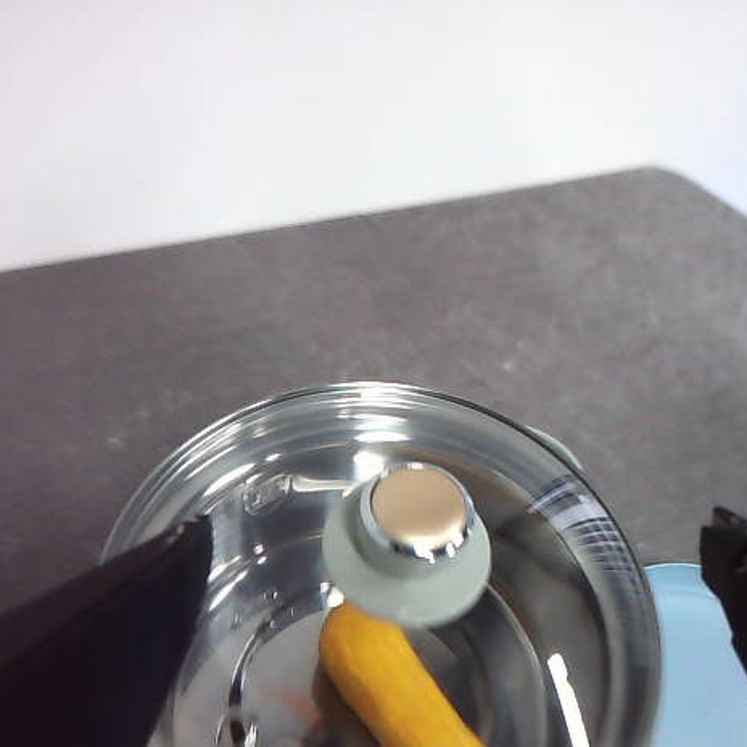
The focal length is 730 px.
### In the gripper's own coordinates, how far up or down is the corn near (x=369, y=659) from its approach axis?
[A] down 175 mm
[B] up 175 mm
[A]

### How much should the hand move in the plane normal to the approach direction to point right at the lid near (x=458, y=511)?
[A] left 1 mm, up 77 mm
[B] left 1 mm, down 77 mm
[B]

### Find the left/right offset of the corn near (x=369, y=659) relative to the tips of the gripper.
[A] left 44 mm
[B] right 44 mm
[A]

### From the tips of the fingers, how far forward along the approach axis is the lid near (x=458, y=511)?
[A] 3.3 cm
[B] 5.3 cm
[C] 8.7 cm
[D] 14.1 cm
[D]

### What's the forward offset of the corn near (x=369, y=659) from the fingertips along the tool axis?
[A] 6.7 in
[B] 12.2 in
[A]

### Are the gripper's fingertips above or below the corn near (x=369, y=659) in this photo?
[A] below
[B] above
[B]

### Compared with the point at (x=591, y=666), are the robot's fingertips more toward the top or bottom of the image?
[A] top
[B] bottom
[A]

